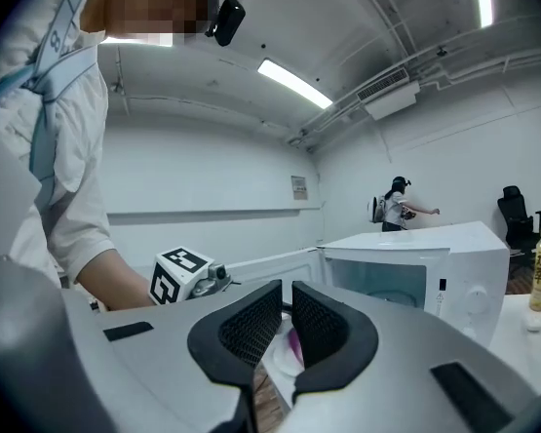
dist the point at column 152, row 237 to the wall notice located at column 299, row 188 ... 9 ft
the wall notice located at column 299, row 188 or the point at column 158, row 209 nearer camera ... the point at column 158, row 209
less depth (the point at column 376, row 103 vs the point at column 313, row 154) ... the point at column 376, row 103
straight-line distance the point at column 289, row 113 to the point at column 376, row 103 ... 5 ft
